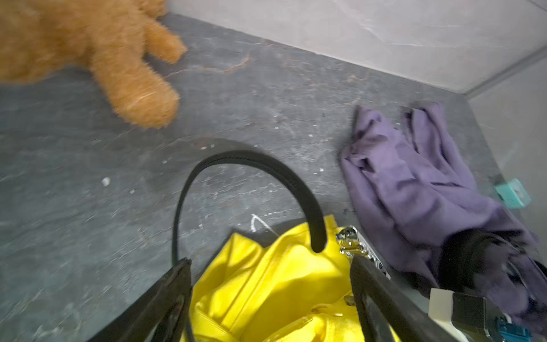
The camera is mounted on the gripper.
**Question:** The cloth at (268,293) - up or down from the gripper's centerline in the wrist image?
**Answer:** Down

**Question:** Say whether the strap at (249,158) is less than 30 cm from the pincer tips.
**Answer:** Yes

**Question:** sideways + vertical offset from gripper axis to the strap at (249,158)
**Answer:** 4.0 cm left; 5.3 cm down

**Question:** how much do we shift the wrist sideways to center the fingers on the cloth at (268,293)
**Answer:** 0.5 cm left

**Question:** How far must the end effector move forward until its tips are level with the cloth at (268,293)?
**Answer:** Roughly 7.6 cm

